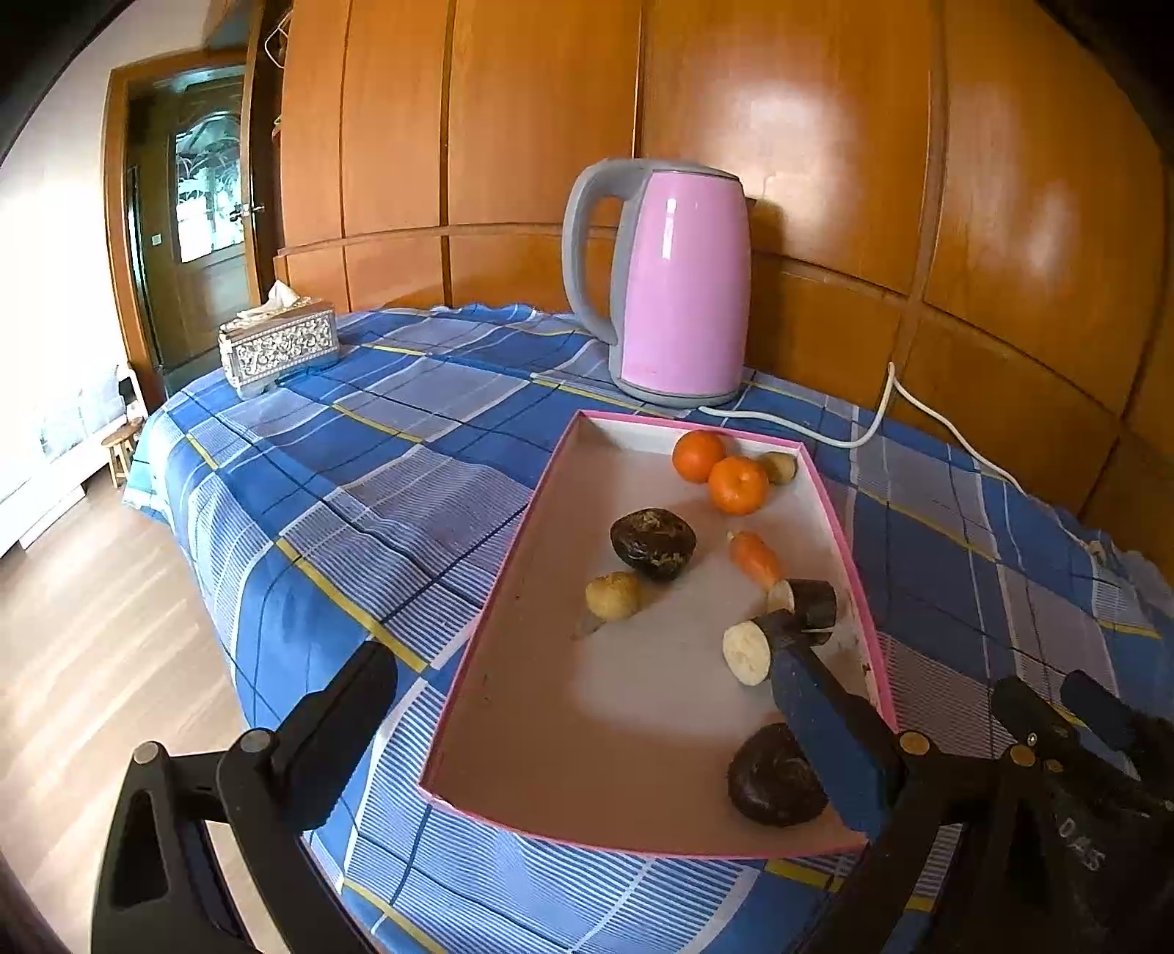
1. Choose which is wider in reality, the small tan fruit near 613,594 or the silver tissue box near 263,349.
The silver tissue box.
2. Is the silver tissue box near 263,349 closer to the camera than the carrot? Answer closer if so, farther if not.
Farther.
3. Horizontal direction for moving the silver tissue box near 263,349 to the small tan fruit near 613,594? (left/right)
Right.
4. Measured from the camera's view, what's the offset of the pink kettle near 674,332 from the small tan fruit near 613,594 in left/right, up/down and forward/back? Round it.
Right: 0.07 m, then up: 0.21 m, then forward: 0.18 m.
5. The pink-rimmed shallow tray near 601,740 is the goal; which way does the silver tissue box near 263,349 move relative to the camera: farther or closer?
Closer.
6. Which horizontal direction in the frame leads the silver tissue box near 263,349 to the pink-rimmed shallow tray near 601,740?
Right.
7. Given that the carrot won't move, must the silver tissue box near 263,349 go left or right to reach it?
Right.
